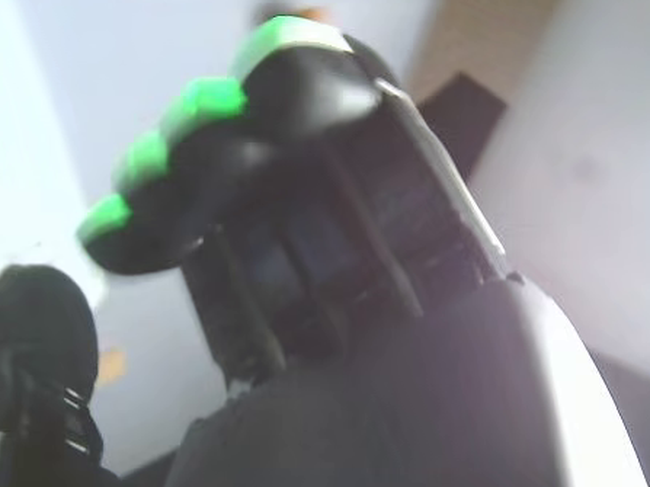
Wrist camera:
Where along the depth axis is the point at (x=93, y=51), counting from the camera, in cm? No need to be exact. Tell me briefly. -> The point at (x=93, y=51) appears at a camera distance of 24 cm.
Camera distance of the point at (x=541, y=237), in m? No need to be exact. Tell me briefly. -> Looking through the camera, the point at (x=541, y=237) is about 0.54 m away.
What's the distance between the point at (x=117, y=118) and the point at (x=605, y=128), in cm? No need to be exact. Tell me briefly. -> Straight-line distance, the point at (x=117, y=118) to the point at (x=605, y=128): 41 cm.
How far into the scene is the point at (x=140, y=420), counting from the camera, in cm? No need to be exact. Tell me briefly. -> The distance between the lens and the point at (x=140, y=420) is 53 cm.
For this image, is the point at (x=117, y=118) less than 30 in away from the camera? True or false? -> true
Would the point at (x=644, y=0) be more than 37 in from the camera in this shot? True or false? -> false
